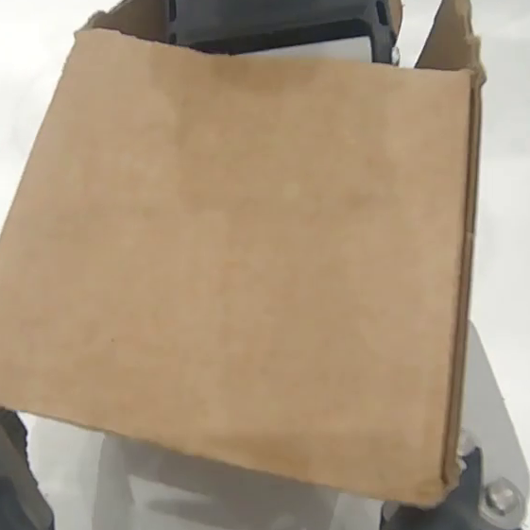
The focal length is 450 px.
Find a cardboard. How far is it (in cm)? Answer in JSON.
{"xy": [232, 259], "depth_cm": 8.0}
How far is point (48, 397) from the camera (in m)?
0.076
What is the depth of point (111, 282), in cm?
8.1
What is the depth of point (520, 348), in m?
0.156
